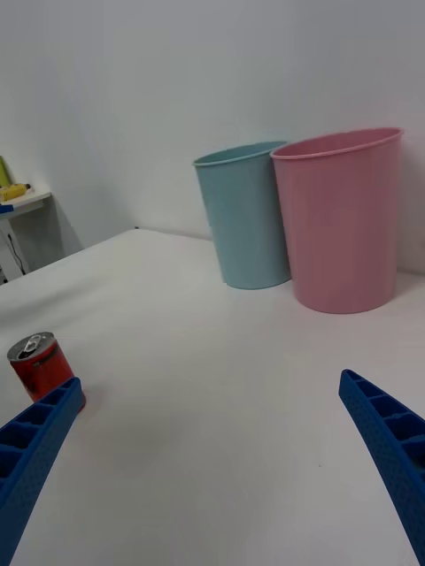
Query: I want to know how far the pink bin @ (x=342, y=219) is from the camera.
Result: 0.428 metres
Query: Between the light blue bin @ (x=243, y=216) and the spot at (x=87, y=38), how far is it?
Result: 0.763 metres
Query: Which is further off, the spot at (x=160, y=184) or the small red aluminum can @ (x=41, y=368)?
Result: the spot at (x=160, y=184)
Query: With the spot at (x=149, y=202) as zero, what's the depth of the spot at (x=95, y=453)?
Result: -0.694 metres
